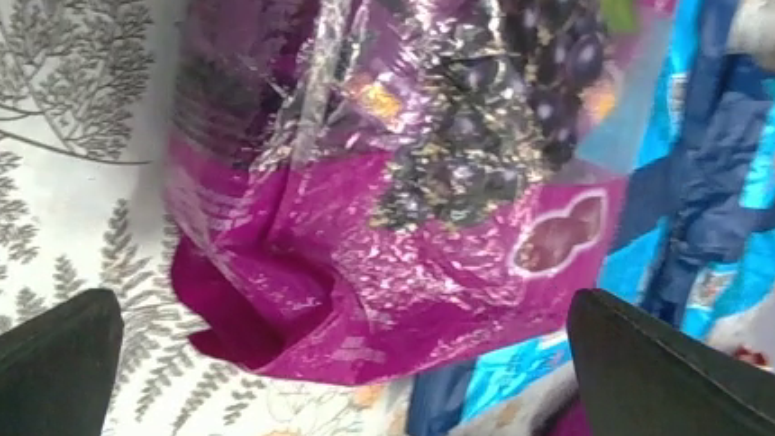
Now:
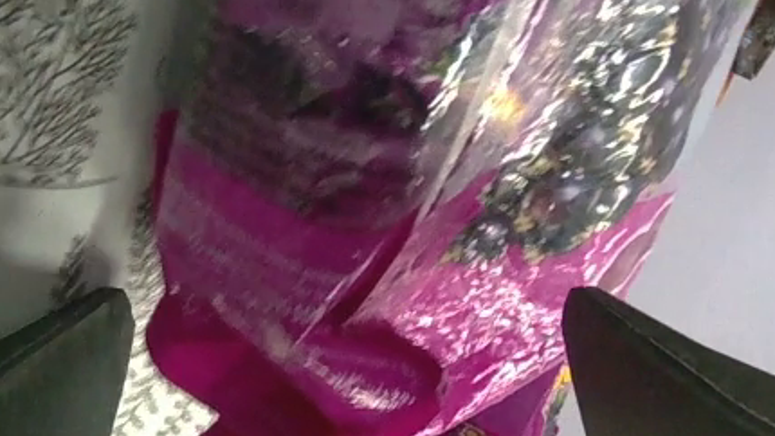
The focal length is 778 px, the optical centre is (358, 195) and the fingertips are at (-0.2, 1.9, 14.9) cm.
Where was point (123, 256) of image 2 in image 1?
[160, 220]
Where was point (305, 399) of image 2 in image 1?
[249, 311]
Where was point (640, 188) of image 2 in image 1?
[533, 173]
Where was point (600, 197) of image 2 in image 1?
[491, 178]
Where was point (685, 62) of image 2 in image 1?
[529, 68]
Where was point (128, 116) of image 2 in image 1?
[154, 120]
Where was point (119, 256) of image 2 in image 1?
[157, 220]
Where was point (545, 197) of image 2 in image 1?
[445, 175]
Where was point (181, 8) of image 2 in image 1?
[187, 50]
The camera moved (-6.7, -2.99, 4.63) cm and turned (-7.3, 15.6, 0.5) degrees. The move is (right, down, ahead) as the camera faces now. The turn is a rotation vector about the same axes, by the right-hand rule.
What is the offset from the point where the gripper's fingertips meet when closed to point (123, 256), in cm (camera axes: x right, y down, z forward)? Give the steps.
Match in image 1: (160, 220)
Lens distortion: small
With the camera's turn undone = (160, 220) rotated by (7.3, -15.6, -0.5) degrees = (-91, 120)
Shift in x = -91 − 123 = -214 px
Pixels from centre = -91 − 358 = -449 px
Depth = (focal length × move right − pixels from centre × move ahead) / shift = (778 × (-6.7) − (-449) × 4.63) / (-214) = (-5212.6 − (-2078.87)) / (-214) = -3133.73 / (-214) = 14.6 cm
Right of the camera = (x − centre x) × depth / focal length = (123 − 358) × 14.6 / 778 = -4.4 cm
Down from the camera = (y − centre y) × depth / focal length = (256 − 195) × 14.6 / 778 = 1.1 cm
Offset = (right, down, depth) − fingertips = (-4.4, 1.1, 14.6) − (-0.2, 1.9, 14.9) = (-4.2, -0.8, -0.3) cm
If I closed now, would that point be between the fingertips? maybe
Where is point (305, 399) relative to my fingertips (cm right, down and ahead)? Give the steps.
Match in image 1: (249, 311)
Lens distortion: small
With the camera's turn undone = (249, 311) rotated by (7.3, -15.6, -0.5) degrees = (22, 218)
Shift in x = 22 − 305 = -283 px
Pixels from centre = 22 − 358 = -336 px
Depth = (focal length × move right − pixels from centre × move ahead) / shift = (778 × (-6.7) − (-336) × 4.63) / (-283) = (-5212.6 − (-1555.68)) / (-283) = -3656.92 / (-283) = 12.9 cm
Right of the camera = (x − centre x) × depth / focal length = (305 − 358) × 12.9 / 778 = -0.9 cm
Down from the camera = (y − centre y) × depth / focal length = (399 − 195) × 12.9 / 778 = 3.4 cm
Offset = (right, down, depth) − fingertips = (-0.9, 3.4, 12.9) − (-0.2, 1.9, 14.9) = (-0.7, 1.5, -2.0) cm
If I closed now, would that point be between the fingertips? yes
